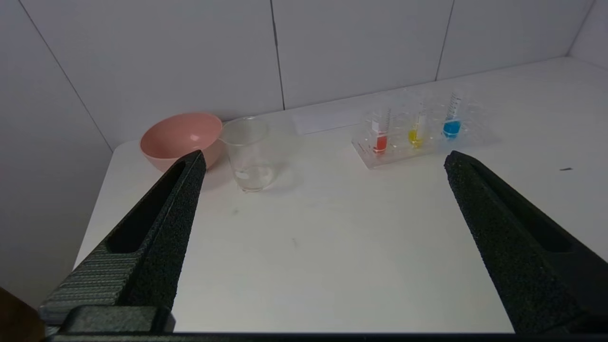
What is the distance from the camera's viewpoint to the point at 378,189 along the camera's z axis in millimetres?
505

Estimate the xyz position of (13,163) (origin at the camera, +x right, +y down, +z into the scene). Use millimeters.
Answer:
(-594, -11, 627)

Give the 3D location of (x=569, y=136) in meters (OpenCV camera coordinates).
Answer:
(0.497, -0.059, 0.560)

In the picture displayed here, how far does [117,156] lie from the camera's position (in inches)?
24.81

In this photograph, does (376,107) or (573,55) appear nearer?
(376,107)

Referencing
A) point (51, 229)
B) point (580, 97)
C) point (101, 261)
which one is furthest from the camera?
point (51, 229)

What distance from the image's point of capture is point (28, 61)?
20.66 inches

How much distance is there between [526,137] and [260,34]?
1.787 ft

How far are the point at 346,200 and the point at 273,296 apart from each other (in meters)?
0.187

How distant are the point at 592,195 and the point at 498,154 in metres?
0.138

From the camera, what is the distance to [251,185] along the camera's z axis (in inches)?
20.51

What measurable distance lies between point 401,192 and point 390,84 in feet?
1.196

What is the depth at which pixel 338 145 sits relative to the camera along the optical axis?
589mm

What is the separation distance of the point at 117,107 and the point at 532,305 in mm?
722

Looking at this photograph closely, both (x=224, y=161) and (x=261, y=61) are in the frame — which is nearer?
(x=224, y=161)

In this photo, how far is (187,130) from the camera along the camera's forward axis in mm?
609

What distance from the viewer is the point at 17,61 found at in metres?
0.519

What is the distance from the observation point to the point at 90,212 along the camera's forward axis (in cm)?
76.7

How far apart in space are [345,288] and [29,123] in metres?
0.660

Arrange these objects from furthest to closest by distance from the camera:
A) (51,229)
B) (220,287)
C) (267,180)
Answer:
1. (51,229)
2. (267,180)
3. (220,287)

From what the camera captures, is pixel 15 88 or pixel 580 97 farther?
pixel 580 97

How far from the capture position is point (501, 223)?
85mm

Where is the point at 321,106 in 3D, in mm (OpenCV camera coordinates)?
(46, -139, 688)
